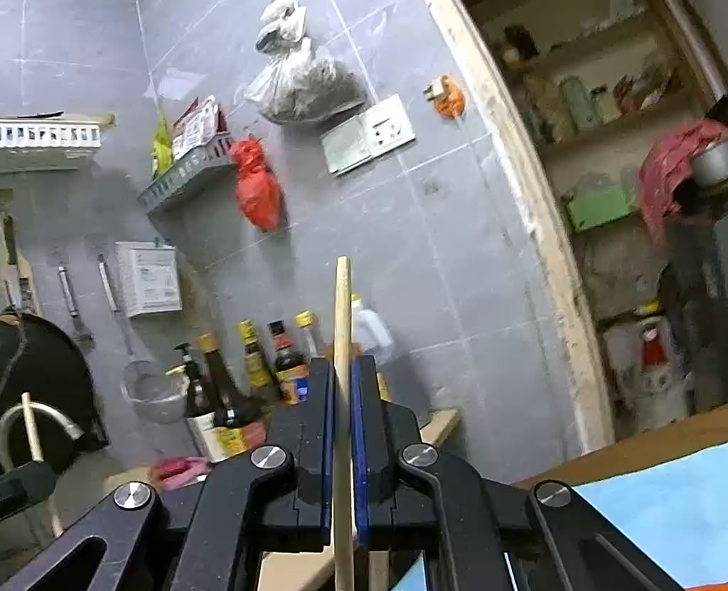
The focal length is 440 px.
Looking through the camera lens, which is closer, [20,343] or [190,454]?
[20,343]

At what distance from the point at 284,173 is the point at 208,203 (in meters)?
0.24

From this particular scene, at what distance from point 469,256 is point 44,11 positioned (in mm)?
1194

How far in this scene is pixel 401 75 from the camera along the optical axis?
0.68 m

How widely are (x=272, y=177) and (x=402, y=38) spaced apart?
0.37 metres

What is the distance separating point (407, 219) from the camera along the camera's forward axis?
73.2 cm

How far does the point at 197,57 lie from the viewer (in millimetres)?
897

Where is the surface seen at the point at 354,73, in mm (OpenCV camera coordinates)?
(-13, -398, 715)

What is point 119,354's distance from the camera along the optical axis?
790 mm

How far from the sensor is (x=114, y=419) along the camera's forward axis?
0.74 metres

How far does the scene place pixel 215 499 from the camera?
66 millimetres

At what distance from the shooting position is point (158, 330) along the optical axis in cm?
88.4

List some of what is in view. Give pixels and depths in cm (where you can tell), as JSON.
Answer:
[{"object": "grey tiled wall", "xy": [217, 64], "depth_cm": 87.0}, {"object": "counter", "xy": [291, 569], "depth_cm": 40.8}, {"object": "pale wooden chopstick", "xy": [343, 320]}]

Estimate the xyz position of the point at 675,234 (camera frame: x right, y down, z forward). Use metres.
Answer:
(0.960, -0.163, 1.081)

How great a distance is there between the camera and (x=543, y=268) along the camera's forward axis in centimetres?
64.3

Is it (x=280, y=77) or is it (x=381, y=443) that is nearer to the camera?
(x=381, y=443)

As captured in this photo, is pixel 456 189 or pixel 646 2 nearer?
pixel 456 189

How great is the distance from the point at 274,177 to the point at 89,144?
1.286ft
